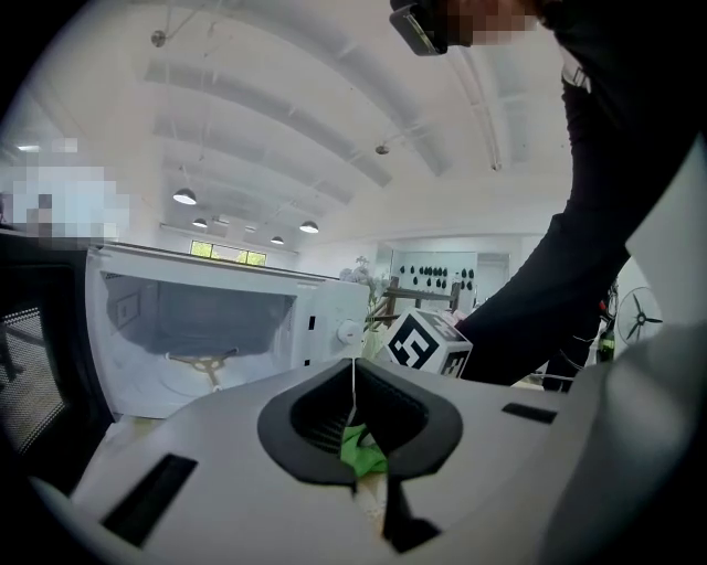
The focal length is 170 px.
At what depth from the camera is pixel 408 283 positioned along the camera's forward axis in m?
5.188

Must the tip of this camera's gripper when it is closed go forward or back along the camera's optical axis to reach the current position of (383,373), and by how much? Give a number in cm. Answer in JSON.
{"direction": "back", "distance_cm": 2.7}

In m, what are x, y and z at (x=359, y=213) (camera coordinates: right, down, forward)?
(0.182, -1.785, 4.352)

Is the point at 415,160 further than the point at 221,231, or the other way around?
the point at 221,231

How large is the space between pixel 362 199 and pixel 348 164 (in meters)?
1.168

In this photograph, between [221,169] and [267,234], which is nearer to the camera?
[221,169]

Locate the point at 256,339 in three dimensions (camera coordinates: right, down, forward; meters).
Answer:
(-0.250, 0.157, 0.390)

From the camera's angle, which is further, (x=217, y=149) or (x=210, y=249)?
(x=210, y=249)

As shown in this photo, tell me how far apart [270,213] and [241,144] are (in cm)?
266.6

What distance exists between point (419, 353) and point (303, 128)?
11.941 feet

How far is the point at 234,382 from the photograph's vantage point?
24.3 centimetres

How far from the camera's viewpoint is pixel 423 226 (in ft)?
10.370

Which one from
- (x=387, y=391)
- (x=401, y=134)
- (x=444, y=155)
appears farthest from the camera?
(x=444, y=155)

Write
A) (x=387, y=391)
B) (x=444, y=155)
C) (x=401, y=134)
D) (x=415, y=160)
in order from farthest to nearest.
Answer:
(x=415, y=160), (x=444, y=155), (x=401, y=134), (x=387, y=391)

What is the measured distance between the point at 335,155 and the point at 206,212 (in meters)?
4.771

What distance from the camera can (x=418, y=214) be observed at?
3250 millimetres

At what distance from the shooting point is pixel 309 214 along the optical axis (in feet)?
17.248

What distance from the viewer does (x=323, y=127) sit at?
2.375 m

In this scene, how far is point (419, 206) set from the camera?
10.610ft

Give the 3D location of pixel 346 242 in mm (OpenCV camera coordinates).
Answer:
(-191, -1090, 4826)

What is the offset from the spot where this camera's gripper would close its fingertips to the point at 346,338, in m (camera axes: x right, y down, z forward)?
(-0.018, 0.042, 0.151)

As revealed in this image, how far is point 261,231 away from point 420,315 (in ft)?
21.313

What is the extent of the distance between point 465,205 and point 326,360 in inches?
137.26

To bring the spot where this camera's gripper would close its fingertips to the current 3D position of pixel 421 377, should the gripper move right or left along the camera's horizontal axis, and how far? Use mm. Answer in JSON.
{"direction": "right", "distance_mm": 27}

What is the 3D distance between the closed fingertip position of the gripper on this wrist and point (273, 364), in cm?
29.2

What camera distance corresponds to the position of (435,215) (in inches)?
117.72

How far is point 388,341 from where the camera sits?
0.195 metres
